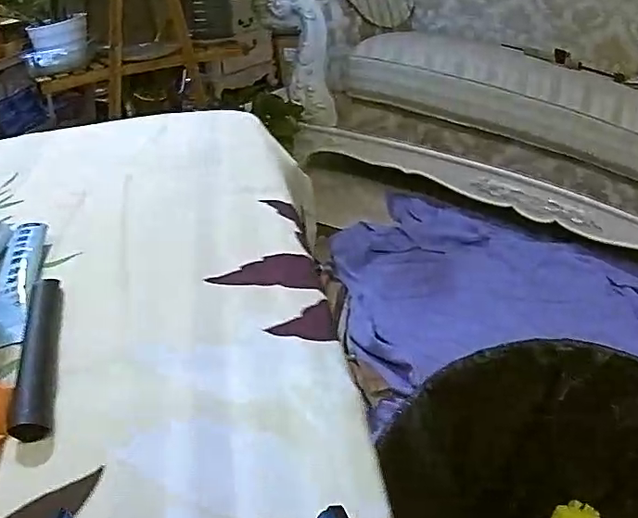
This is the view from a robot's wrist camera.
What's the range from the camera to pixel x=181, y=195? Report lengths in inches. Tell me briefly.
Maybe 12.6 inches.
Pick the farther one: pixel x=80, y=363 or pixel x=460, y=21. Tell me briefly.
Farther: pixel x=460, y=21
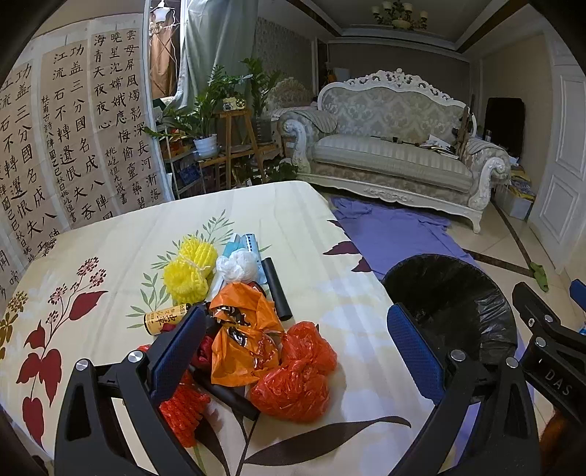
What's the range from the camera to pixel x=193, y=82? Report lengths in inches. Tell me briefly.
Maybe 44.0 inches.
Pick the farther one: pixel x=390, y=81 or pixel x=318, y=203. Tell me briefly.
Farther: pixel x=390, y=81
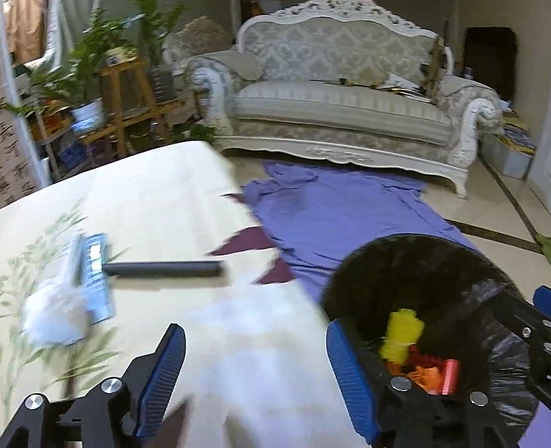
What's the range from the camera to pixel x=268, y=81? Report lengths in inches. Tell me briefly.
Maybe 64.5 inches.
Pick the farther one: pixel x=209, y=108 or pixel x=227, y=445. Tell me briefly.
Farther: pixel x=209, y=108
